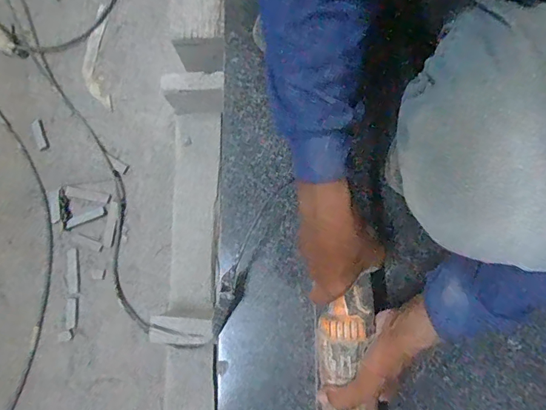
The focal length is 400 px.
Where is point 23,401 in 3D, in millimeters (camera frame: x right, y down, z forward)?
(-437, 344, 706)

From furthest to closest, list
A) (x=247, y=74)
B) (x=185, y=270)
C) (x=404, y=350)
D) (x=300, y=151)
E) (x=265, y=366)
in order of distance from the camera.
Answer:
(x=185, y=270) → (x=247, y=74) → (x=265, y=366) → (x=404, y=350) → (x=300, y=151)

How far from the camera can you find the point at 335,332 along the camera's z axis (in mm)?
438

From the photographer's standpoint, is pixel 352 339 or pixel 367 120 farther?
pixel 352 339

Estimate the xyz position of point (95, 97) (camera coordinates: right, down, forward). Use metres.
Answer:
(-0.362, -0.218, 0.821)

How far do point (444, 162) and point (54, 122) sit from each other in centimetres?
80.9

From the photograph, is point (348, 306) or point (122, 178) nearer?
point (348, 306)

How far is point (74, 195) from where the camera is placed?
78.0 centimetres

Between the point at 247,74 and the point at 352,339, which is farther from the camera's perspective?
the point at 247,74

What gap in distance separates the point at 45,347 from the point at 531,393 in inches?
30.41

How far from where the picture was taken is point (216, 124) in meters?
0.762

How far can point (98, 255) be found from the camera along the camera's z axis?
759 mm

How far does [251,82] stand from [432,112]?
0.453 m

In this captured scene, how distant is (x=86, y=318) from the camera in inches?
29.04

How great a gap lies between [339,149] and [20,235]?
26.58 inches

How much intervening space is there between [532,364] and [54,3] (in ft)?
3.556

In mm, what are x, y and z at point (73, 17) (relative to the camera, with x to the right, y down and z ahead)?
(-419, -393, 846)

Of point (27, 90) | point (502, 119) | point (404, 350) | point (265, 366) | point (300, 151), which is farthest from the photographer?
point (27, 90)

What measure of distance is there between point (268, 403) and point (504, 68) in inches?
20.11

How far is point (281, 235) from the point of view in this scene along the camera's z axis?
60.0 cm

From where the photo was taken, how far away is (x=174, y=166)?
0.776 metres

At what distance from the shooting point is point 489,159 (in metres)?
0.197

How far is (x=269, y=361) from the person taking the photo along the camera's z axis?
57.3 centimetres
